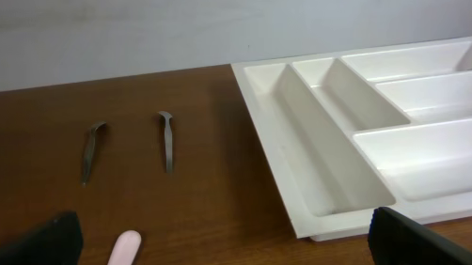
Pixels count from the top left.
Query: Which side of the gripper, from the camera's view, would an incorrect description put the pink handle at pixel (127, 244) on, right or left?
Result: right
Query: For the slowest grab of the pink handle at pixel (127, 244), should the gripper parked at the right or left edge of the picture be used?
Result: right
